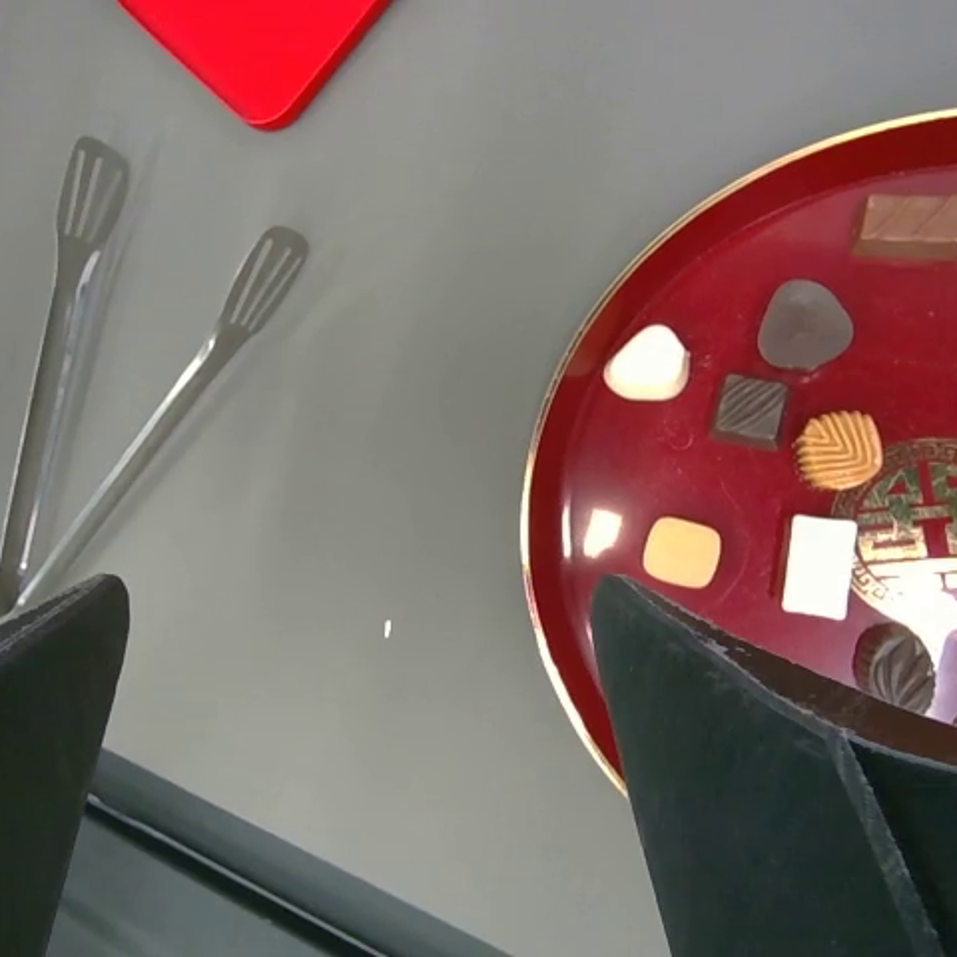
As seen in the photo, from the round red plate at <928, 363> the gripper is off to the left.
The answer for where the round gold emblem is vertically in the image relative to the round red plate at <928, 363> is down.
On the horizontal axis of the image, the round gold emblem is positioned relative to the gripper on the right.
